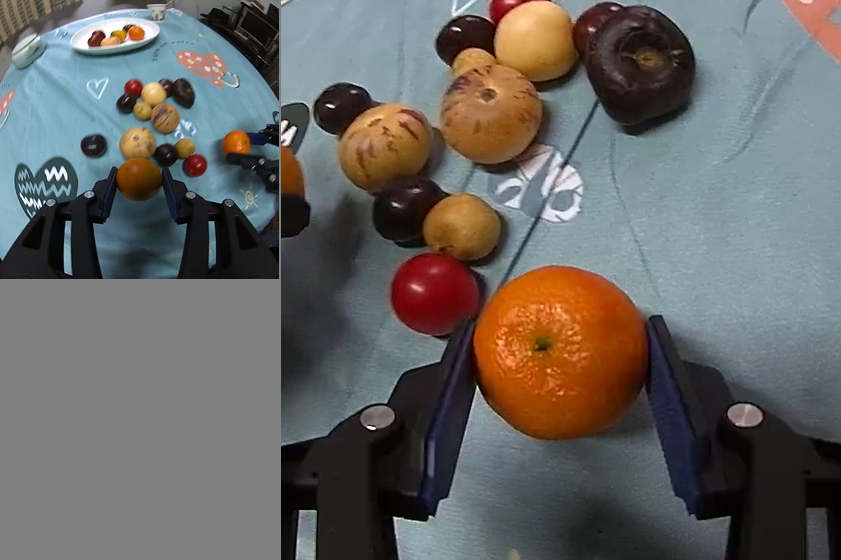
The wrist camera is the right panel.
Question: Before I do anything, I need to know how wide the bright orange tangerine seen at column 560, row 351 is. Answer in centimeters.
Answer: 4.0 centimeters

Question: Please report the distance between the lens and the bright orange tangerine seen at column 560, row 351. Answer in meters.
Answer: 0.095 meters

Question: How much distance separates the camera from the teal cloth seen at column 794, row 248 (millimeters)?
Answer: 142 millimeters

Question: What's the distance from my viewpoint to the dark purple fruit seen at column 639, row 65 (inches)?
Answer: 6.8 inches

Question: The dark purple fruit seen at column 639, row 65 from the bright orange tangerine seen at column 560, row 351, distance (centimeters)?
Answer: 12.0 centimeters

